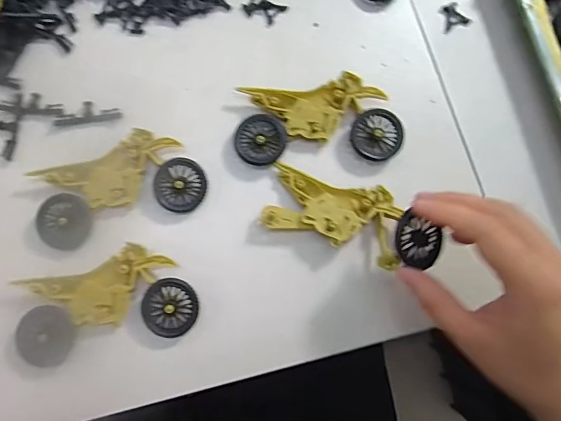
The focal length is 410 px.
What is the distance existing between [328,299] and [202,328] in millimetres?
88

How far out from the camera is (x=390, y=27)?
324 mm

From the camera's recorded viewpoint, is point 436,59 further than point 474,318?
Yes

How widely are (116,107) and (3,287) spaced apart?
147mm

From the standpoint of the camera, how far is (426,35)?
0.326 m

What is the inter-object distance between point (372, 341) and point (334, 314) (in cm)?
3.1

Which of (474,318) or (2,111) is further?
(2,111)

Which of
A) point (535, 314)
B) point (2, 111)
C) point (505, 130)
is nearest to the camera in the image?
point (535, 314)

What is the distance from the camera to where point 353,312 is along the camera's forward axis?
0.302m

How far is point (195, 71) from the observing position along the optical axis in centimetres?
30.8

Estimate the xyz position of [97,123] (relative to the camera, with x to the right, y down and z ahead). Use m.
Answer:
(-0.137, -0.065, 0.293)

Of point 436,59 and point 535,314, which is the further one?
point 436,59

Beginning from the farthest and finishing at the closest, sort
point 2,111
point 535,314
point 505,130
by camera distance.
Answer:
point 505,130, point 2,111, point 535,314

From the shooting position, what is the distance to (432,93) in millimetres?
321

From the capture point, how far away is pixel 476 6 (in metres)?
0.332

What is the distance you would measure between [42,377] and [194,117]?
20.2 centimetres

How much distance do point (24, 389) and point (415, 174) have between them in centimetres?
30.1

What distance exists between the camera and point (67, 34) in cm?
29.6

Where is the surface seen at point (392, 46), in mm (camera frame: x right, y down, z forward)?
(87, -128, 323)

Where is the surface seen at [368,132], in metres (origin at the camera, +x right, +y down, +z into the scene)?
(0.062, -0.057, 0.303)

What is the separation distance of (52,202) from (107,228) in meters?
0.041

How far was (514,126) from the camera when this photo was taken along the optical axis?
0.322 m

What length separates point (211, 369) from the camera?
0.288 meters
